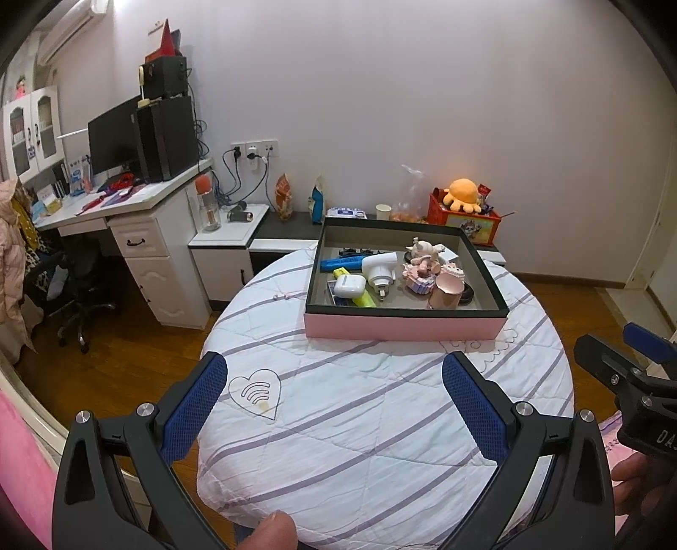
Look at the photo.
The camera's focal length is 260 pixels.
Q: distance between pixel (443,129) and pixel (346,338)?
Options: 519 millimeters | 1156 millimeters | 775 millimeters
1156 millimeters

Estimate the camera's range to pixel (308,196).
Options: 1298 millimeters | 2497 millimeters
1298 millimeters

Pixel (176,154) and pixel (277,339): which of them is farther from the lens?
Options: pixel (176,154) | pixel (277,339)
pixel (176,154)

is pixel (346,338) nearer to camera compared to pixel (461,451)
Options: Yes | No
No

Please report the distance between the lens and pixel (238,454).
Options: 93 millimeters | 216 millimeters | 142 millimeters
216 millimeters

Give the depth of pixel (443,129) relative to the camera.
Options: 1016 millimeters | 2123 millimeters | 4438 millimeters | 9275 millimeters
1016 millimeters

